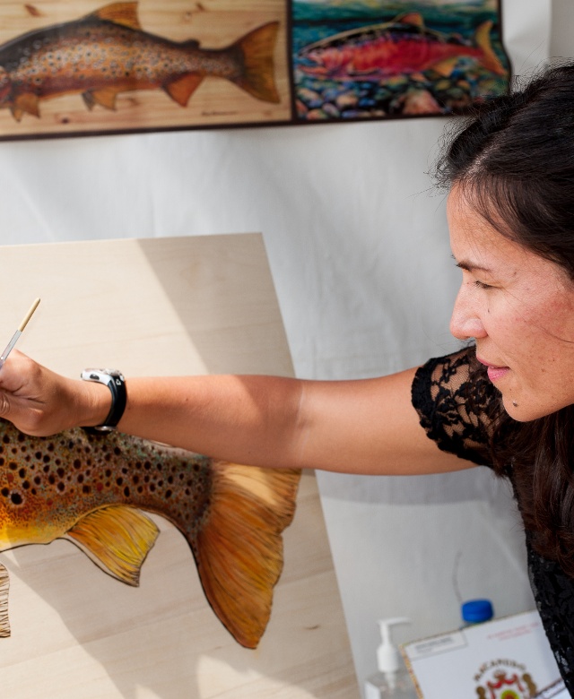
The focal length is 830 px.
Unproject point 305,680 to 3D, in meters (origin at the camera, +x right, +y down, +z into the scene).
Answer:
(0.02, 0.45, 1.13)

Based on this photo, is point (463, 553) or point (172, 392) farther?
point (463, 553)

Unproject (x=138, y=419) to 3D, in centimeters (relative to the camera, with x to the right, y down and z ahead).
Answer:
(-19, 9, 106)

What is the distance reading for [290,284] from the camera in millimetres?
1586

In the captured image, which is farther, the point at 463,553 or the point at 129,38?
the point at 463,553

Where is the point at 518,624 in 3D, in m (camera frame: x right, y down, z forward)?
(0.43, 0.51, 1.56)

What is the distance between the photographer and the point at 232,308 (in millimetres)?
1193

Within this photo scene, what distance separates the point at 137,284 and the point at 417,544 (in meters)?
0.87

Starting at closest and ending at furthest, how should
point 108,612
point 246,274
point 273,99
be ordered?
point 108,612 → point 246,274 → point 273,99

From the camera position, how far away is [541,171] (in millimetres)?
842

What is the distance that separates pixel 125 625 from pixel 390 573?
0.75m

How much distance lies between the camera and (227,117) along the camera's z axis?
1476 millimetres

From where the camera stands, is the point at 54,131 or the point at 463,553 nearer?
the point at 54,131

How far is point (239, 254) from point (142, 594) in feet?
1.61

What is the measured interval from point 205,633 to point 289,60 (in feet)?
3.27

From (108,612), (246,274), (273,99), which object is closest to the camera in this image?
(108,612)

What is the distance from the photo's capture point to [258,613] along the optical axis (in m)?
1.12

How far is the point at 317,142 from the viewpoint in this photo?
5.22ft

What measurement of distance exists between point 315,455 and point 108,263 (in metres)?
0.39

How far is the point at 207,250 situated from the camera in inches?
47.0

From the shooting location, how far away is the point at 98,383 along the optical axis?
1031 mm

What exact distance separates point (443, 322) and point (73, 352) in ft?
3.00

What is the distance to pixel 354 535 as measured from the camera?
1625mm
